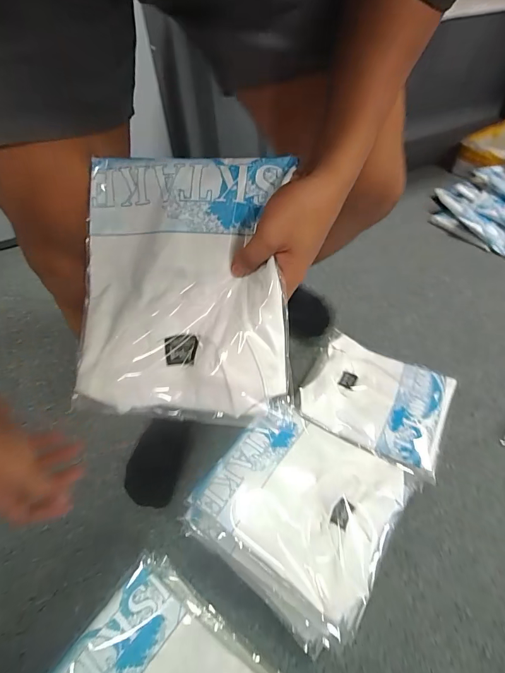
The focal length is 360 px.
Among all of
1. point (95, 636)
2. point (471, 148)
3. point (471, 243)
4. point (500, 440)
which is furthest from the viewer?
point (471, 148)

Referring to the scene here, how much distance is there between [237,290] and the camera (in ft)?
1.217

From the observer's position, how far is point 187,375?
14.71 inches

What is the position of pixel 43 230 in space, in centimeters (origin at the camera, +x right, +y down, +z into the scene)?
(-22.0, -11.1, 38.3)

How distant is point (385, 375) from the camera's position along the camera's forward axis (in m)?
0.742

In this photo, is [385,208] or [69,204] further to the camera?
[385,208]

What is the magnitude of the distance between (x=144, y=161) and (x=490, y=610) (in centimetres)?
81.2

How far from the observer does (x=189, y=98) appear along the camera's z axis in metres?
1.256

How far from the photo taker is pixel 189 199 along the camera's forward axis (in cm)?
36.1

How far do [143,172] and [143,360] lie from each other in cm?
19.5

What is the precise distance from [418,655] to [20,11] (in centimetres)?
91.4

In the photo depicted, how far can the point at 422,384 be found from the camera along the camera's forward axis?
0.729 metres

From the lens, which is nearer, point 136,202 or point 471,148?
point 136,202

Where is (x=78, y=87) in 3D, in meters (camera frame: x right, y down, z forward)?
(-0.174, -0.249, 0.363)

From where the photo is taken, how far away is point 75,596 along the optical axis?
2.016 ft

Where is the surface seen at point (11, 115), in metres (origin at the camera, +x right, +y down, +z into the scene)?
(-0.225, -0.206, 0.340)

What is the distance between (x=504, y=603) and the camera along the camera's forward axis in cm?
58.4

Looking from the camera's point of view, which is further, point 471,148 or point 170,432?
point 471,148

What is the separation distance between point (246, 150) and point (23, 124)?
0.903m

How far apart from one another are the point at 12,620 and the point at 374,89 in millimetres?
880

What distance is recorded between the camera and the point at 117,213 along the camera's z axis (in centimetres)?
38.9

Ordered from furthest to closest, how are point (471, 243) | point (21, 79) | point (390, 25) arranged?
point (471, 243), point (21, 79), point (390, 25)

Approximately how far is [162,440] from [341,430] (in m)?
0.376
